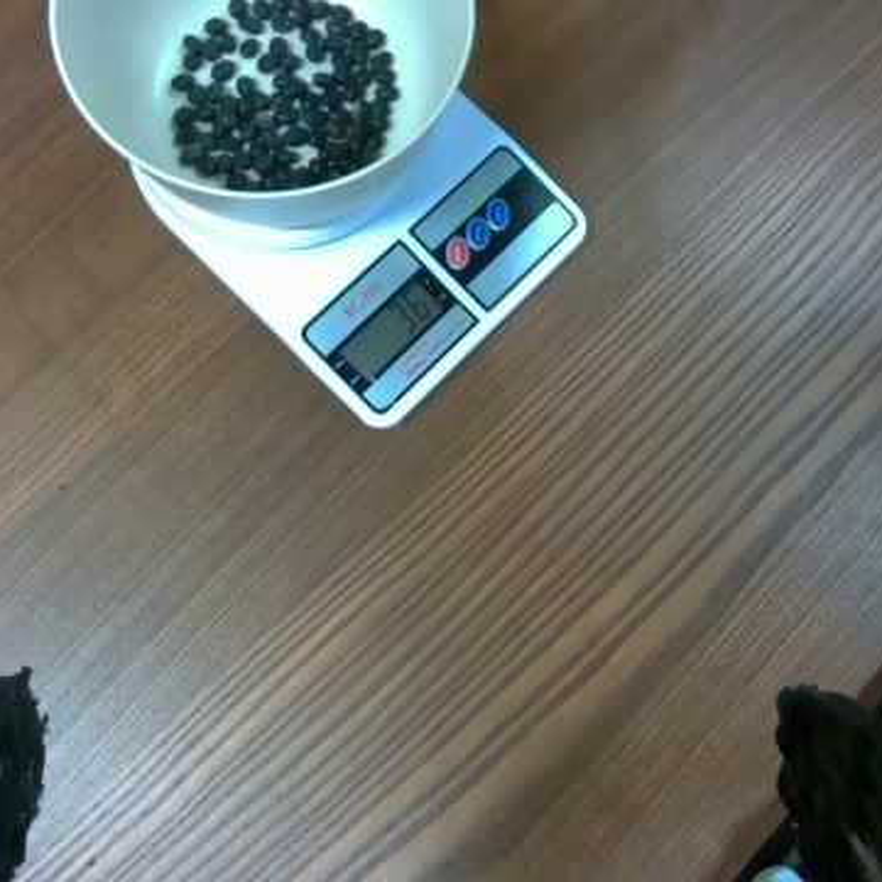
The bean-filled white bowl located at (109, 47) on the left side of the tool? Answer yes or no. yes
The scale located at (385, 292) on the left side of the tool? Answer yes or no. yes
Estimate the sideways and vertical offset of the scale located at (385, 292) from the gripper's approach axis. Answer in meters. 0.02 meters left, 0.03 meters down
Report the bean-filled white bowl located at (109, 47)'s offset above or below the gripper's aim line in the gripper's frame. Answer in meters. 0.08 meters up
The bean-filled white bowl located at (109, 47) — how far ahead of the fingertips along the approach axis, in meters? approx. 0.30 meters
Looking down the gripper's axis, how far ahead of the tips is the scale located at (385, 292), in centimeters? approx. 30 centimeters
